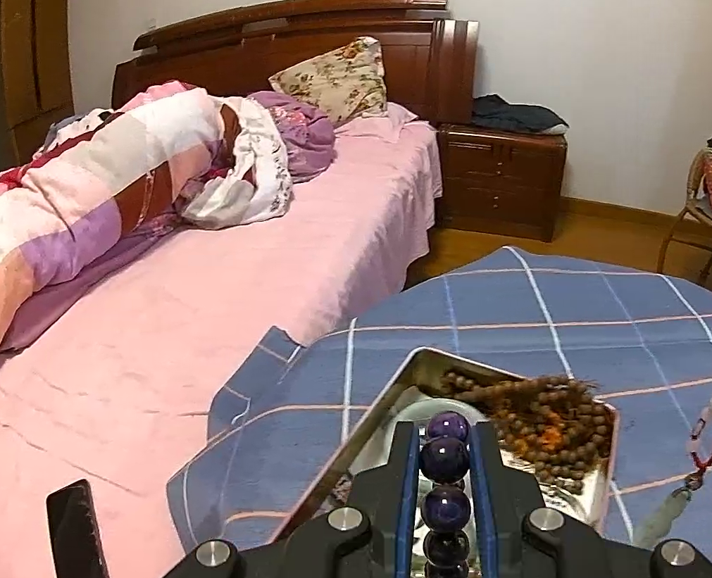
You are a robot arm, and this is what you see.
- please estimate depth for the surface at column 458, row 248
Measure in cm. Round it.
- Around 171 cm.
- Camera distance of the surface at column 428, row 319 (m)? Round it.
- Roughly 0.39 m from the viewpoint.
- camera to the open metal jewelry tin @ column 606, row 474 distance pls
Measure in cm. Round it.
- Roughly 20 cm.
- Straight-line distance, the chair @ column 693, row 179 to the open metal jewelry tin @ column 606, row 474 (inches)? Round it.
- About 60 in, straight-line.
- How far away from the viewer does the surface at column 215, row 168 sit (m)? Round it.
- Maybe 1.03 m.
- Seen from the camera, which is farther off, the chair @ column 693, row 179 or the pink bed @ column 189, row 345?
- The chair is further away.
